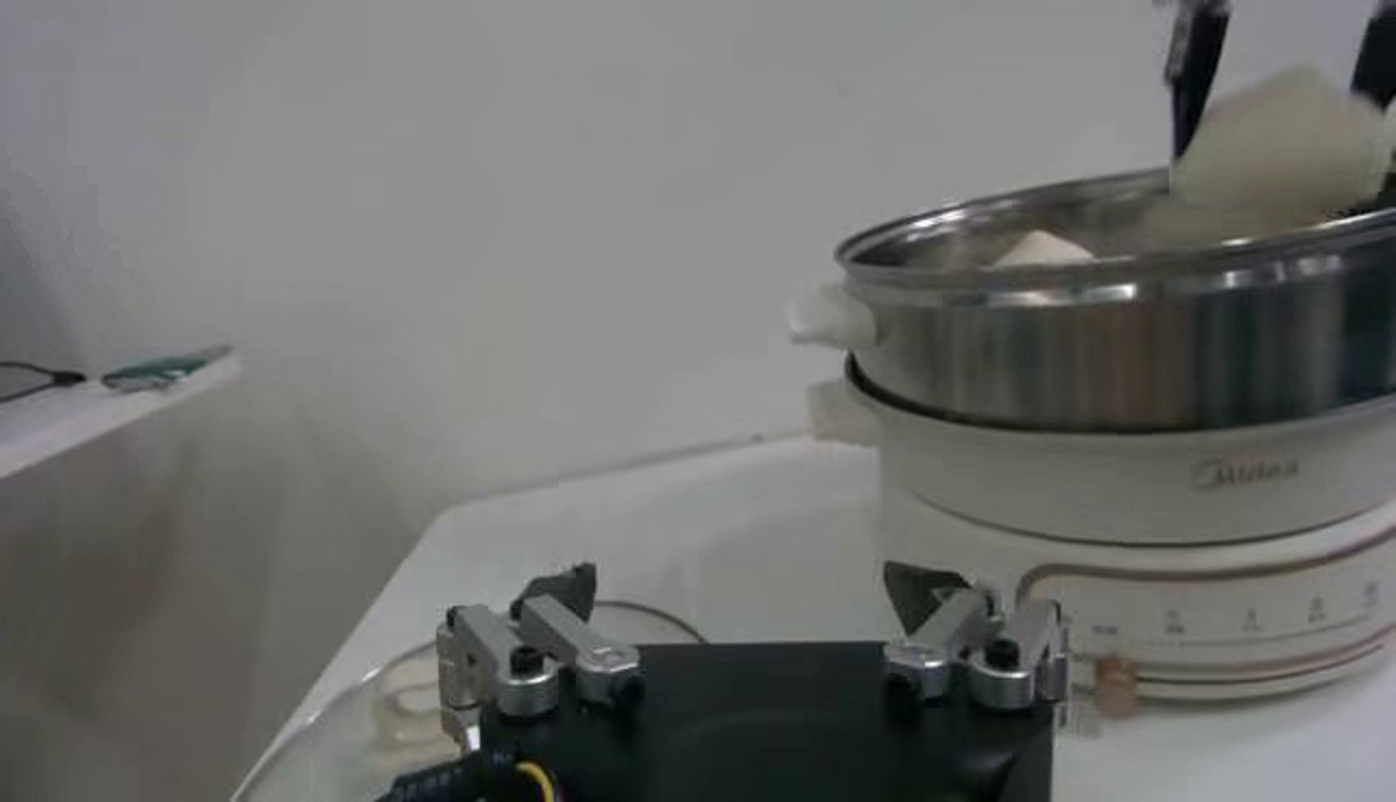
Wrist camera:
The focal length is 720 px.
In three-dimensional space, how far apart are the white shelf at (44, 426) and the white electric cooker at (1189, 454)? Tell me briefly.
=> Looks like 64.0 cm.
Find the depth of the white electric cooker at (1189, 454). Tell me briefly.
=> 28.6 cm from the camera.
